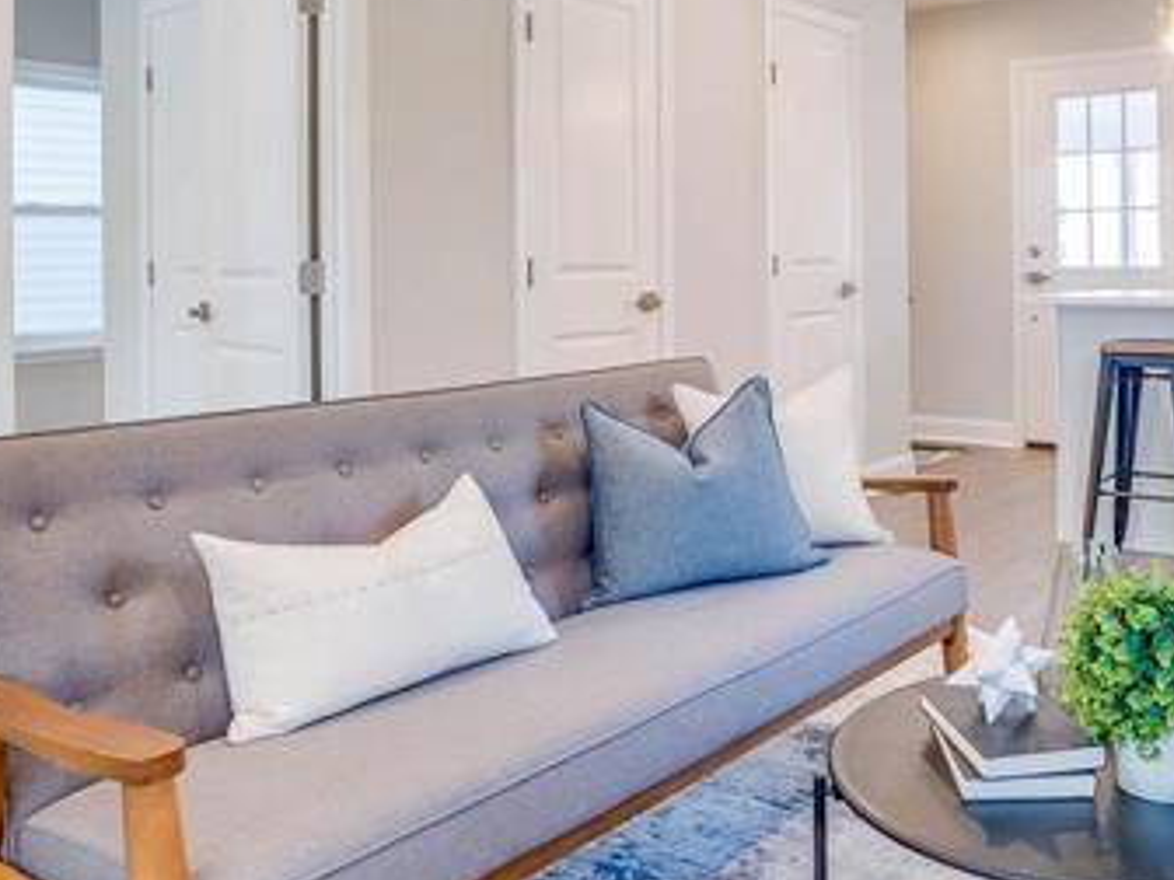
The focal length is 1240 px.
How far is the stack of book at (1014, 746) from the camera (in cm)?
158.4
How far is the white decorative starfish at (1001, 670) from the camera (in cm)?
172.3
